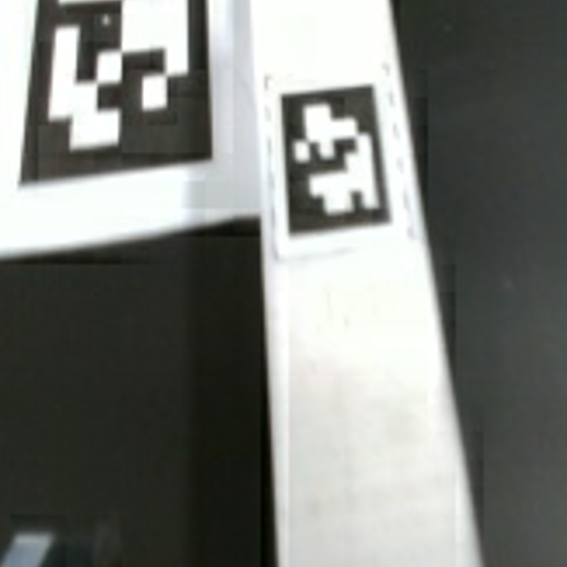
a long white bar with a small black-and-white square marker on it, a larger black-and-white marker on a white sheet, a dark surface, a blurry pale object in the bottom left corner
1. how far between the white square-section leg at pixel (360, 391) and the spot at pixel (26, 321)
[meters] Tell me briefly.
About 0.083 meters, straight-line.
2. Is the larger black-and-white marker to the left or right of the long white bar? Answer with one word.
Left
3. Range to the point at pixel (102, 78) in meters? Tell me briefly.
Close to 0.154 meters.
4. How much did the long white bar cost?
The photo can't show what the white bar cost.
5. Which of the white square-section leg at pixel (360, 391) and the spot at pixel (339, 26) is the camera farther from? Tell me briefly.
I think the spot at pixel (339, 26).
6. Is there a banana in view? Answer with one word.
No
